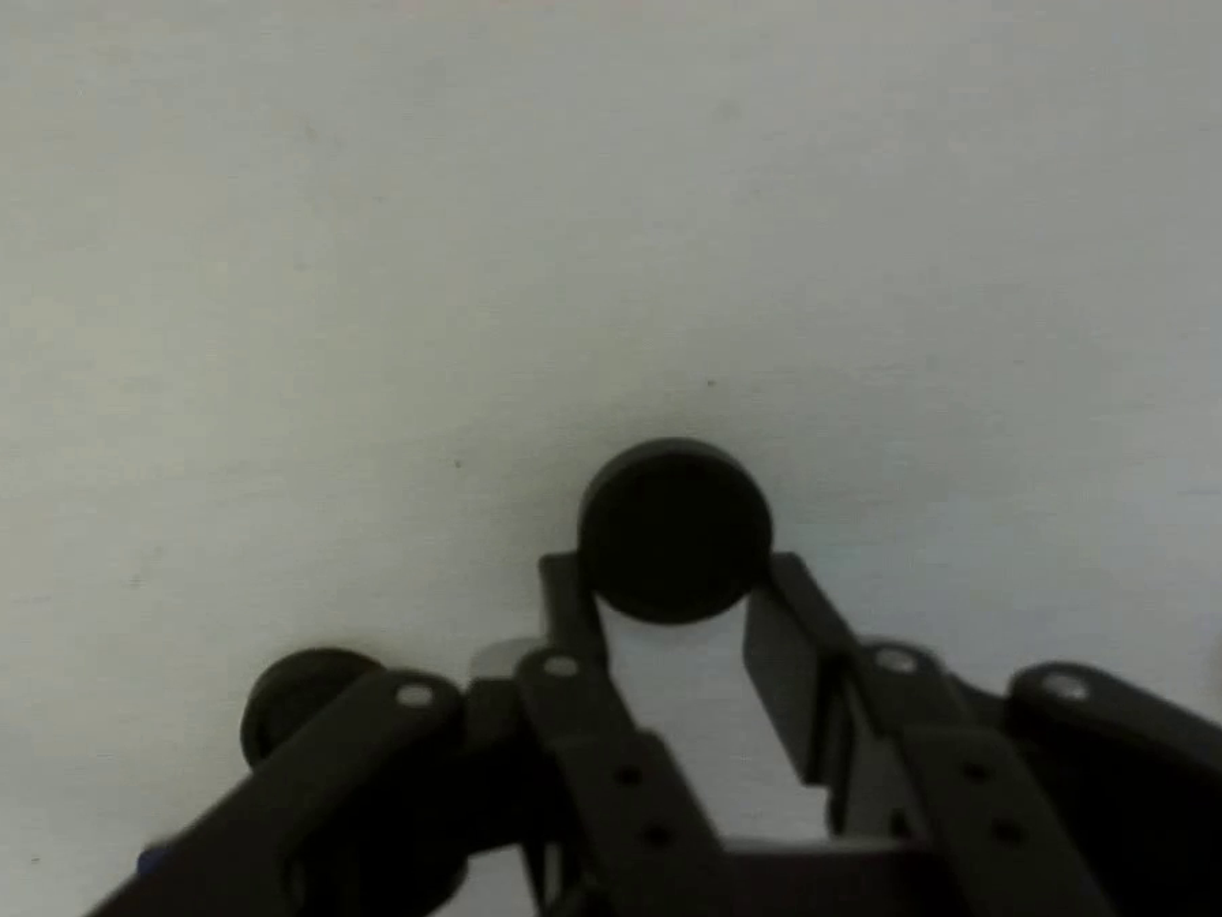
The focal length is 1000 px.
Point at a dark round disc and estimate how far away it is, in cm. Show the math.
Location: (674, 509)
Edges: (580, 531), (772, 531)
Apparent size = 772 - 580 = 192 px
True size ~ 3.2 cm
Distance from the camera = focal length * true size / apparent size = 1000 * 3.2 / 192 = 16.7 cm
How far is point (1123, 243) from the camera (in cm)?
16.6
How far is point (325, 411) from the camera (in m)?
0.168
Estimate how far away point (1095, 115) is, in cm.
15.7
